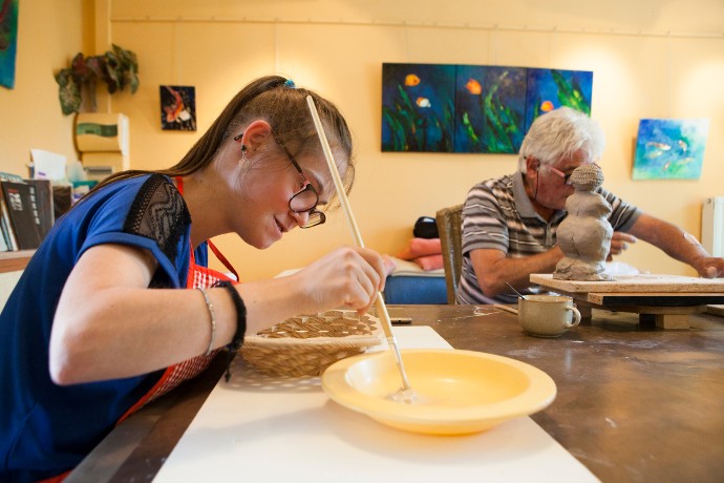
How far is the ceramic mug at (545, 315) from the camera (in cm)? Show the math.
Opposite edges: (518, 315), (581, 315)
True size: about 14.2 cm
Size in pixels = 581 - 518 = 63 px
Focal length: about 500 px
Distance = focal length * true size / size in pixels = 500 * 14.2 / 63 = 112.7 cm
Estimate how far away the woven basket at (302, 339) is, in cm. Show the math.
Opposite edges: (250, 367), (374, 317)
True size: about 21.7 cm
Size in pixels = sqrt((374 - 250)^2 + (367 - 317)^2) = 134 px
Distance = focal length * true size / size in pixels = 500 * 21.7 / 134 = 81.0 cm
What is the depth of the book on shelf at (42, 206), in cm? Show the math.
Opposite edges: (25, 179), (41, 241)
True size: about 35.1 cm
Size in pixels = sqrt((41 - 25)^2 + (241 - 179)^2) = 64 px
Distance = focal length * true size / size in pixels = 500 * 35.1 / 64 = 274.2 cm
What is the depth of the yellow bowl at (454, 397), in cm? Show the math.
Opposite edges: (324, 391), (557, 391)
True size: about 33.6 cm
Size in pixels = 557 - 324 = 233 px
Distance = focal length * true size / size in pixels = 500 * 33.6 / 233 = 72.1 cm
